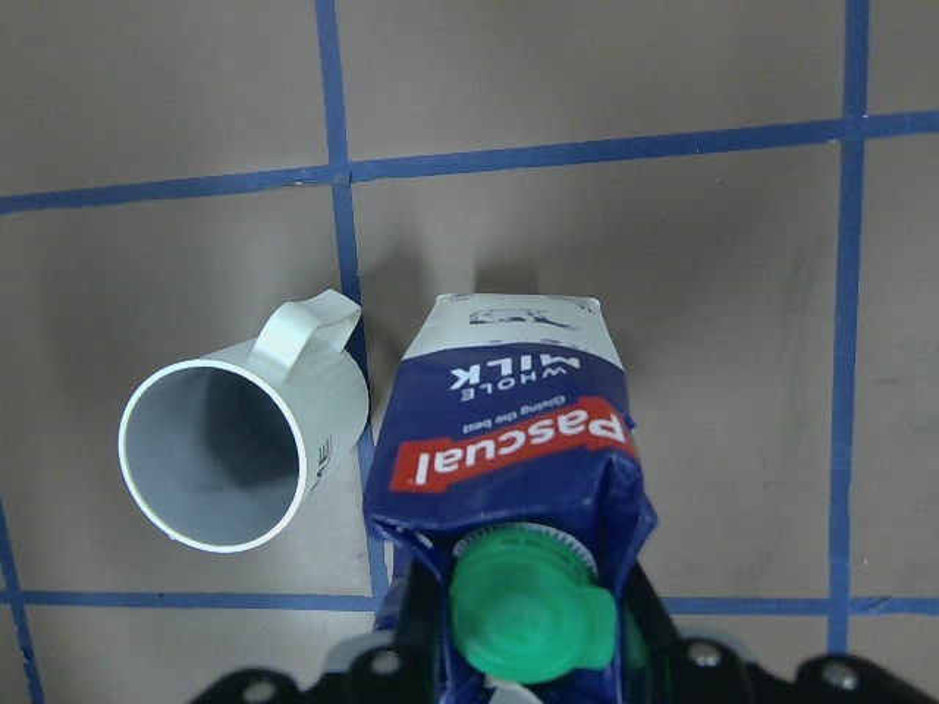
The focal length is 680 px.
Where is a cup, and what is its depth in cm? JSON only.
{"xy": [229, 436], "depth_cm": 35.3}
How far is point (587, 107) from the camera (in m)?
0.32
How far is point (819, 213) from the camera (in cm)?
31.5
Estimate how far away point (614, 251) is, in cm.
33.2
